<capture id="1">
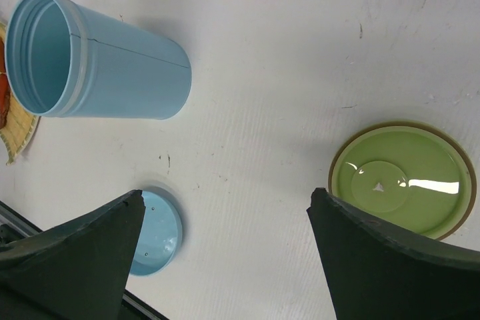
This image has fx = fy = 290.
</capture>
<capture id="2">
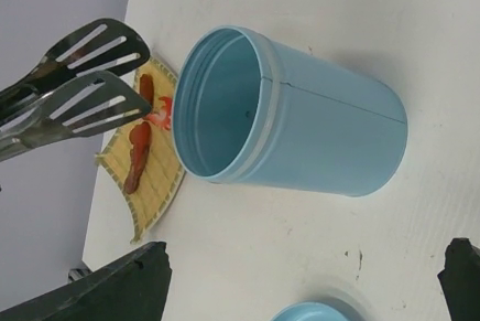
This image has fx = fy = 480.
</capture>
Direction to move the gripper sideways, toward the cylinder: right.
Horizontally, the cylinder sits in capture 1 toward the left.
